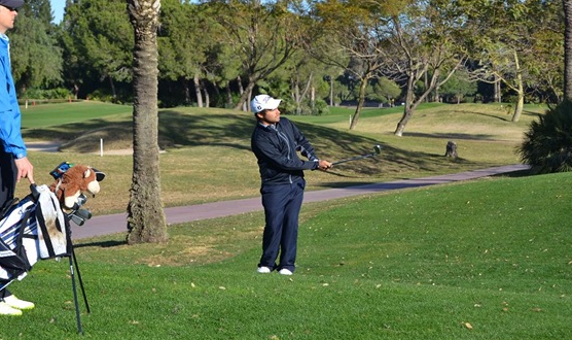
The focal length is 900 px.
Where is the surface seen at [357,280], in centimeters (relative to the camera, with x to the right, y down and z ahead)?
(68, 106, 863)

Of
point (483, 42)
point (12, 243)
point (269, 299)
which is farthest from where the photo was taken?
point (483, 42)

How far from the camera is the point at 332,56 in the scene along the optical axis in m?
52.8

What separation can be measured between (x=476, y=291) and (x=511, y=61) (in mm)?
37034

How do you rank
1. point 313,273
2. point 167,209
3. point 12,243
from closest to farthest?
point 12,243, point 313,273, point 167,209

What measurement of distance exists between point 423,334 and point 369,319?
1.44 ft

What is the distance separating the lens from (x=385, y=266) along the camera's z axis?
1239cm

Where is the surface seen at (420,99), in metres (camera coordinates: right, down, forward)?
(7.44, -3.91, 50.08)

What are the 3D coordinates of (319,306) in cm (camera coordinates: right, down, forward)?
(25, 102, 679)

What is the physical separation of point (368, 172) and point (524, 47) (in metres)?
8.86

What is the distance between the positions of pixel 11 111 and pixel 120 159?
84.2 feet

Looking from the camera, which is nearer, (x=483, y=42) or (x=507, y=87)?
(x=483, y=42)

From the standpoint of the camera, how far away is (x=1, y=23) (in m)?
6.13

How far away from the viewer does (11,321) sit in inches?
240

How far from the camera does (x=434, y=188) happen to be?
2144 cm

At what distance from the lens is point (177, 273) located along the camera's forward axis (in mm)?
8275

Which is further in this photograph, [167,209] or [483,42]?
[483,42]

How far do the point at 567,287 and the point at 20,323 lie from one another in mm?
6559

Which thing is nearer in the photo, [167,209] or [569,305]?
[569,305]

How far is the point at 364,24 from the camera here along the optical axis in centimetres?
4845

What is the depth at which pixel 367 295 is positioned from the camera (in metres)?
7.29

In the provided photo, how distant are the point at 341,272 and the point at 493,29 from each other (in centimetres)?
2546

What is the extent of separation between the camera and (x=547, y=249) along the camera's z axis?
12.8 meters
